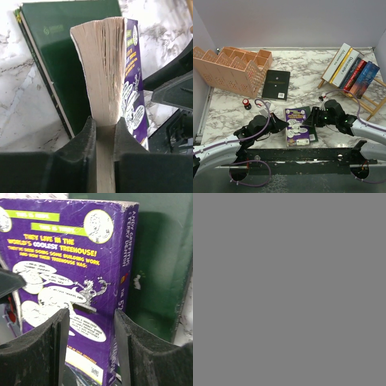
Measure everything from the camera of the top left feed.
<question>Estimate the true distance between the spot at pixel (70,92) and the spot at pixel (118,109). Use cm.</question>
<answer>8</answer>
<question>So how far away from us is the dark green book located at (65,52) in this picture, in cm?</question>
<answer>18</answer>
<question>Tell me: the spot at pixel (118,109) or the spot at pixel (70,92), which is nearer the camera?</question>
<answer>spot at pixel (118,109)</answer>
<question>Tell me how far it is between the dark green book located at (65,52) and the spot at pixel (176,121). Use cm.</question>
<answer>35</answer>
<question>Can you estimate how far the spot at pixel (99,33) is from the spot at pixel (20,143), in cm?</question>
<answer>12</answer>
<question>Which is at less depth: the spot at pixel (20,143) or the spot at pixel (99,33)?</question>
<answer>spot at pixel (99,33)</answer>
